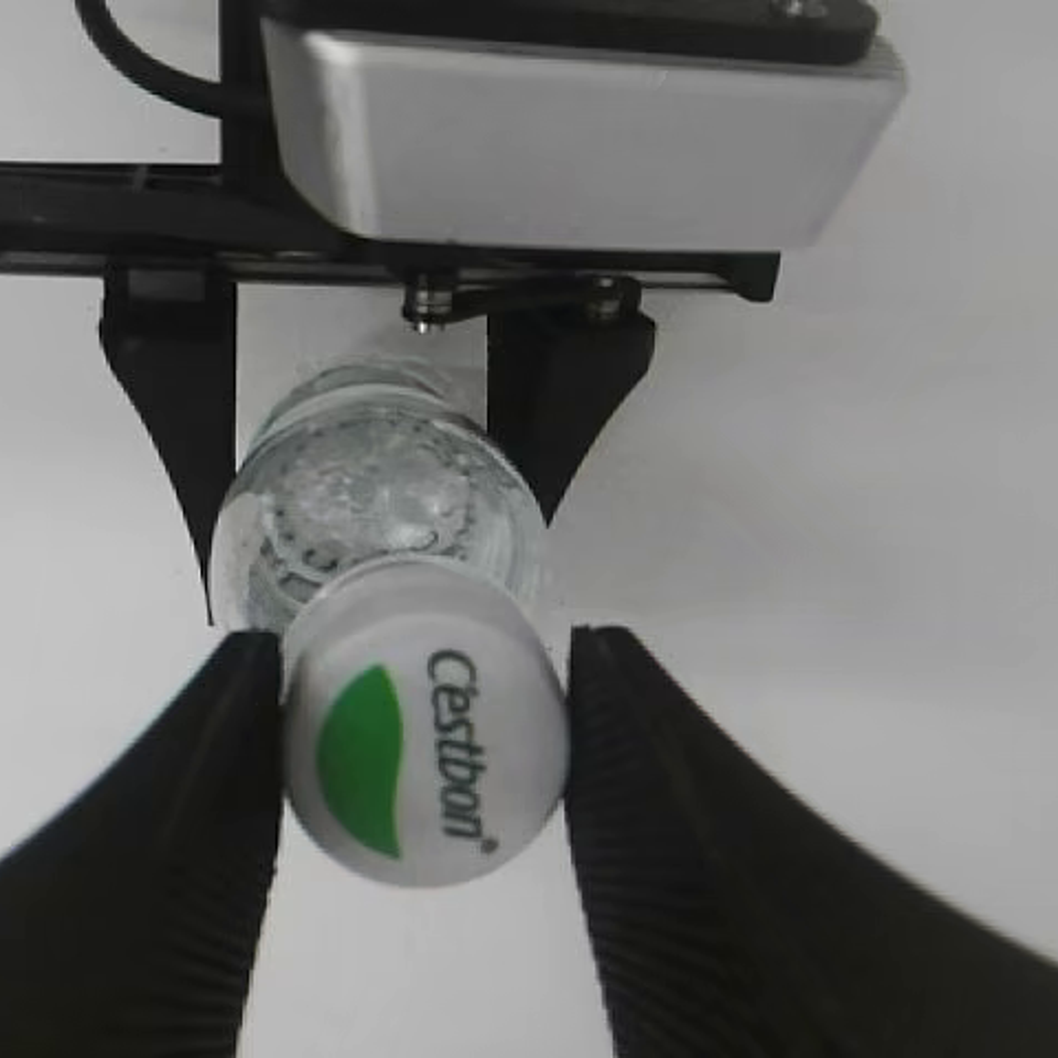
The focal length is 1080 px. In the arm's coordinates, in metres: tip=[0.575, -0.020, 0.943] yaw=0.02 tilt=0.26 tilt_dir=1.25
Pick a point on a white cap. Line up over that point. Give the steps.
White cap: at (426, 706)
Spot straight below the gripper: (429, 715)
Gap right in the image ~ -0.002 m
Gap up in the image ~ 0.008 m
Image right, in the arm's axes = (cos(yaw), sin(yaw)) = (cos(0.02), sin(0.02)) = (1.000, 0.020)
Image up, in the arm's axes = (-sin(yaw), cos(yaw)) = (-0.020, 1.000)
Move = gap right * image right + gap up * image up = -0.002 * (1.000, 0.020) + 0.008 * (-0.020, 1.000) = (-0.002, 0.008) m
Goal = tip + move = (0.575, -0.020) + (-0.002, 0.008) = (0.573, -0.012) m
Distance to move = sqrt((-0.002)**2 + 0.008**2) = 0.008 m
Lined up before the move (within 0.02 m)? 0.008 < 0.02, so yes
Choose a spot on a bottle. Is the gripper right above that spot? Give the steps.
Bottle: at (378, 534)
Spot straight below the gripper: (429, 715)
Gap right in the image ~ -0.003 m
Gap up in the image ~ 0.013 m
Image right, in the arm's axes = (cos(yaw), sin(yaw)) = (cos(0.02), sin(0.02)) = (1.000, 0.020)
Image up, in the arm's axes = (-sin(yaw), cos(yaw)) = (-0.020, 1.000)
Move = gap right * image right + gap up * image up = -0.003 * (1.000, 0.020) + 0.013 * (-0.020, 1.000) = (-0.003, 0.013) m
Goal = tip + move = (0.575, -0.020) + (-0.003, 0.013) = (0.572, -0.007) m
Distance to move = sqrt((-0.003)**2 + 0.013**2) = 0.013 m
Lined up (within 0.02 m)? 0.013 < 0.02, so yes
